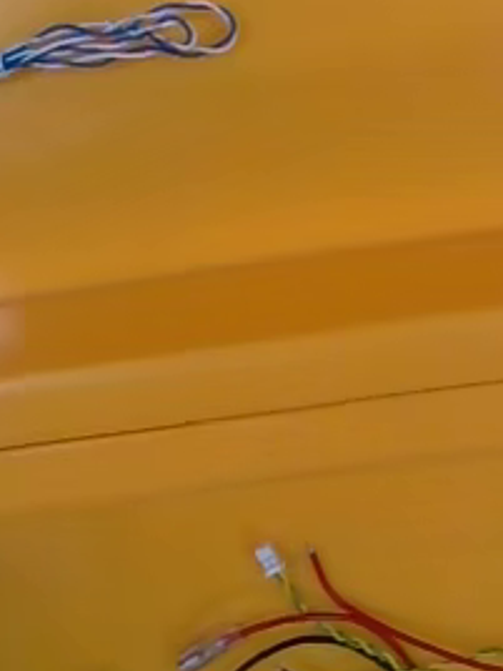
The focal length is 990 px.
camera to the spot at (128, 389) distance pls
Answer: 20.7 cm.
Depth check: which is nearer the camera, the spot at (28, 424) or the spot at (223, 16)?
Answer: The spot at (28, 424) is nearer the lens.
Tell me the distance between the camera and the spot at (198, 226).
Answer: 26.0 cm from the camera.
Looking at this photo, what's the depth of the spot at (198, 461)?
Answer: About 20.9 cm.
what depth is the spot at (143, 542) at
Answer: It's 28.4 cm away.
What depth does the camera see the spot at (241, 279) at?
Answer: Its depth is about 25.4 cm.
